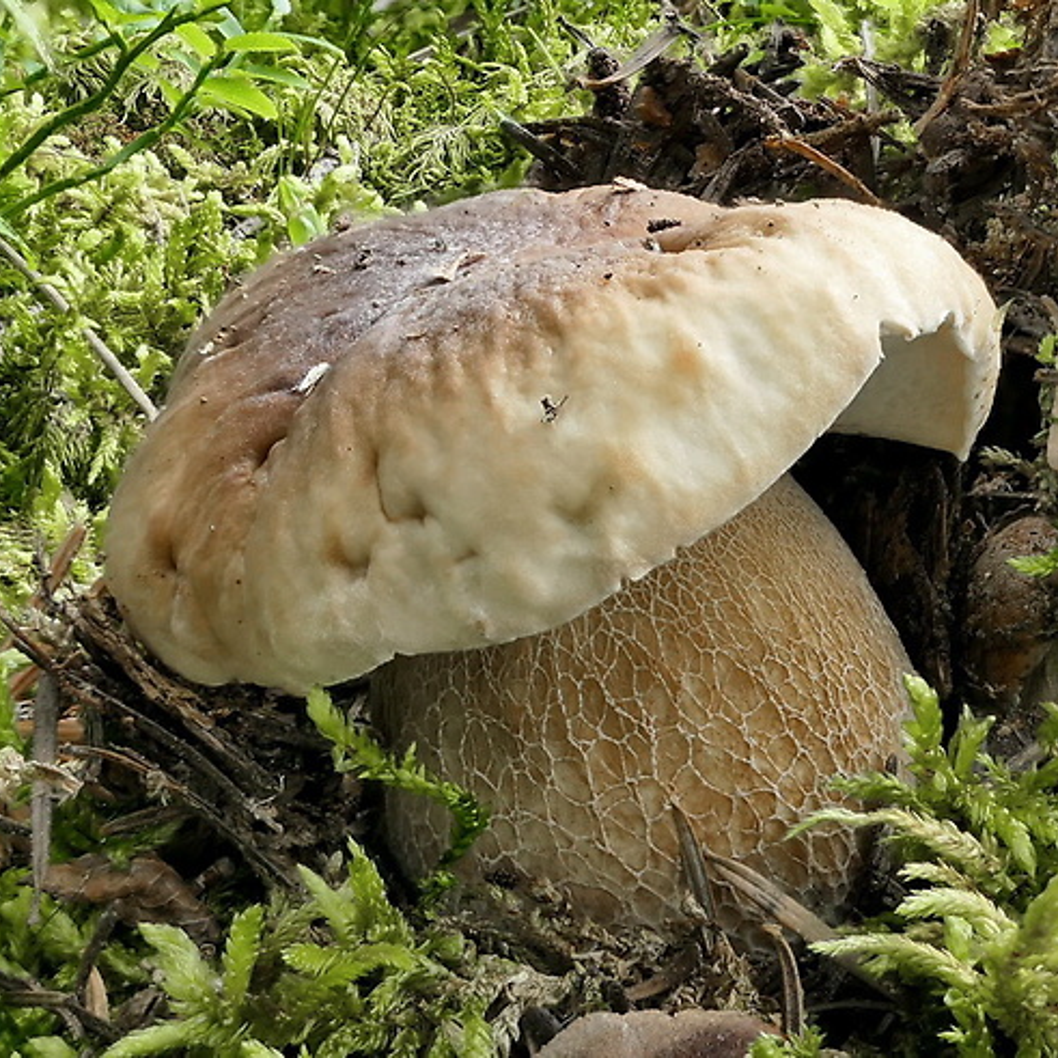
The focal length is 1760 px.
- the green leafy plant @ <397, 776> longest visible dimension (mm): 25
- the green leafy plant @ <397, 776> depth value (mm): 203
